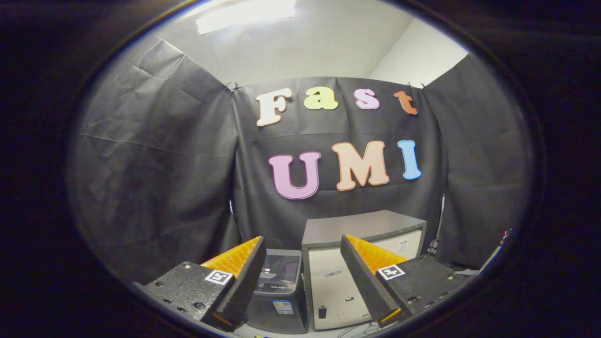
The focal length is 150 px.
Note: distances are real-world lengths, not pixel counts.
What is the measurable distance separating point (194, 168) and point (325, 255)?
0.641m

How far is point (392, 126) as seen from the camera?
0.864 metres

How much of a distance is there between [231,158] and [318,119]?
0.574 m

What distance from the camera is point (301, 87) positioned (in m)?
0.906

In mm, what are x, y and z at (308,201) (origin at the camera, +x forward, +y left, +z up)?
(820, -20, -160)

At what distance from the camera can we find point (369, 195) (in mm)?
794

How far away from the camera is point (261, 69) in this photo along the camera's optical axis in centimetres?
137.4

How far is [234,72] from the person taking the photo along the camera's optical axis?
130.5 cm

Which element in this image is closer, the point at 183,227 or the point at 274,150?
the point at 183,227

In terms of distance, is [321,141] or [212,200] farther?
[321,141]

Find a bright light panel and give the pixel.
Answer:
[246,14]

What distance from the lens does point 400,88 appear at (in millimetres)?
920

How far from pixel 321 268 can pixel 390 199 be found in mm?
658

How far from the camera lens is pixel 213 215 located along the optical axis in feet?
2.073

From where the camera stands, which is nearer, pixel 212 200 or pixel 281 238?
pixel 212 200

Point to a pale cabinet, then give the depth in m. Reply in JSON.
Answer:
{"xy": [335, 286], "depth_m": 0.331}

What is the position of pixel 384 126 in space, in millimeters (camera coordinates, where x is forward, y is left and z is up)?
(861, -520, 360)

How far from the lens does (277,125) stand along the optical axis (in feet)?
2.830

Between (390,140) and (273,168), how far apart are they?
0.751 metres
